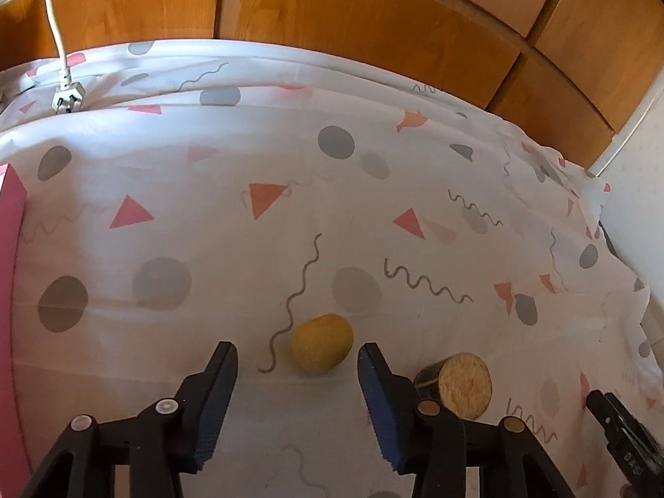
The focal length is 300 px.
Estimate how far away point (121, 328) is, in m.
0.120
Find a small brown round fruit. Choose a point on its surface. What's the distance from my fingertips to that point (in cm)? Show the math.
Where the fingertips would meet: at (295, 348), depth ≈ 13.1 cm
Small brown round fruit: at (322, 343), depth ≈ 12.3 cm
Ahead = object depth - fingertip depth = 12.3 - 13.1 = -0.8 cm
Right of the fingertips ≈ 1.1 cm
Down from the fingertips ≈ -0.4 cm
Distance = sqrt(ahead^2 + right^2 + down^2) = sqrt((-0.8)^2 + 1.1^2 + (-0.4)^2) = 1.4 cm
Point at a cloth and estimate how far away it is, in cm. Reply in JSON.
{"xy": [238, 193], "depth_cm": 17.8}
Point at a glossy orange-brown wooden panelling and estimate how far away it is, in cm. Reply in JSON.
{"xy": [346, 21], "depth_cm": 24.5}
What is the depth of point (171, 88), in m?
0.222
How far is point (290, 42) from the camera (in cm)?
26.8
